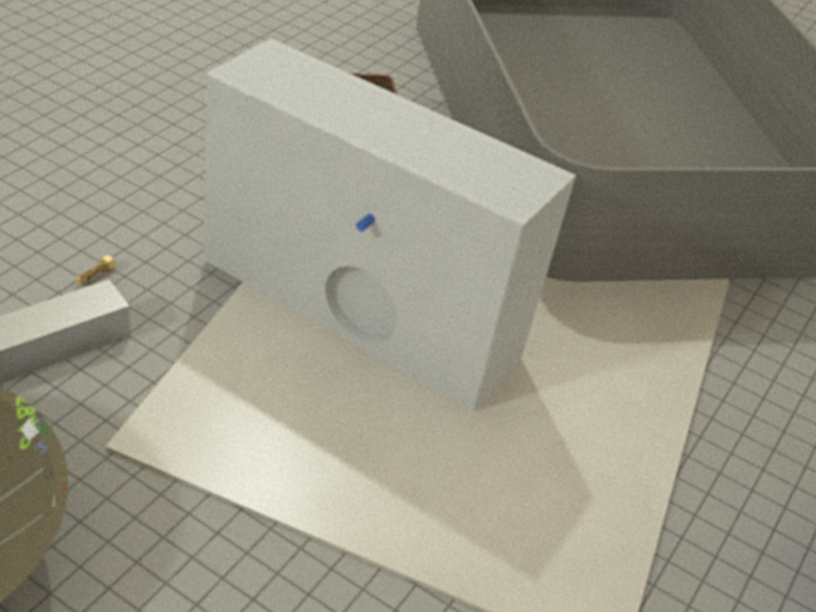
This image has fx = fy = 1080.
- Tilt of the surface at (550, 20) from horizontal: 0 degrees
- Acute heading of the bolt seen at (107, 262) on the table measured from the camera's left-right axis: 54 degrees
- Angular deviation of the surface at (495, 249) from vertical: 0 degrees
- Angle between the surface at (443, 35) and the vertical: 0 degrees
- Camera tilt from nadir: 49 degrees
